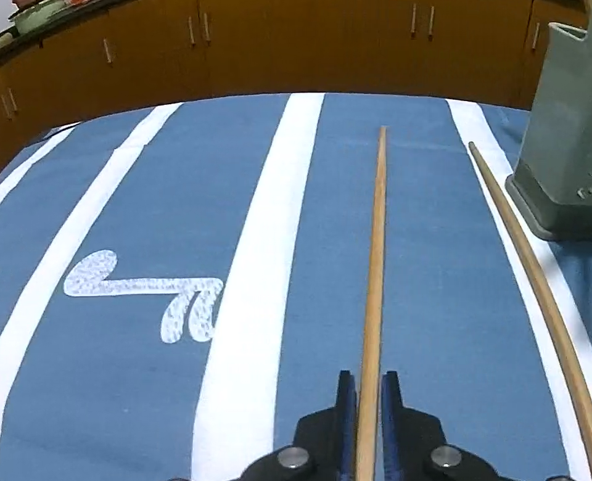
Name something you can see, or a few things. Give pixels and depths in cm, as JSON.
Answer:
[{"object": "wooden chopstick", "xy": [375, 261], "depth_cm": 16.3}]

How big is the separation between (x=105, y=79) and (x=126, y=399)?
1575 millimetres

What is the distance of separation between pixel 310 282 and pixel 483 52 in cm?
131.3

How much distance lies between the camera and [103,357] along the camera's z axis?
5.57 inches

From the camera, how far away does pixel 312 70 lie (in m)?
1.257

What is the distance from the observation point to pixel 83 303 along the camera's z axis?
0.165m

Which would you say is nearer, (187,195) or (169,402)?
(169,402)

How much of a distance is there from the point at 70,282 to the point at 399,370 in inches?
6.68

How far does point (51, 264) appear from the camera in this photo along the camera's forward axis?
19.0 cm

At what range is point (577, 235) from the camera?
0.164m

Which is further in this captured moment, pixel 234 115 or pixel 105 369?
pixel 234 115

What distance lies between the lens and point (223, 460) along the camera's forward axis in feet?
0.355

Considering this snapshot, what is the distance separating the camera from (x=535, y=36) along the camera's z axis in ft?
3.256

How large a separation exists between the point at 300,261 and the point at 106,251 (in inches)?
4.31

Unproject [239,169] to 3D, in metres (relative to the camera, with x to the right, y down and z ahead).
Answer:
(-0.036, -0.044, 0.231)

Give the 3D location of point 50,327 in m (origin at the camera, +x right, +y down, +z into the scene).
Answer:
(-0.125, 0.037, 0.157)

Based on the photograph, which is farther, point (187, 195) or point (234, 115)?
point (234, 115)

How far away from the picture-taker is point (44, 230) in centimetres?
21.6
